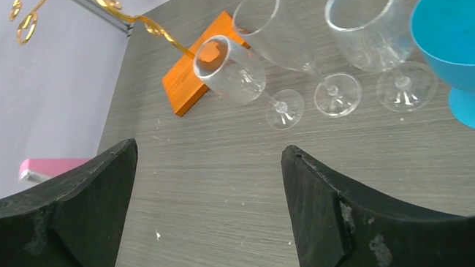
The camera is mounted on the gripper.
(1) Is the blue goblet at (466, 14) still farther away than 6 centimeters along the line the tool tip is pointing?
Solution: Yes.
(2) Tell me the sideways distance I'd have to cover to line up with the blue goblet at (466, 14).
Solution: My estimate is 221 millimeters right.
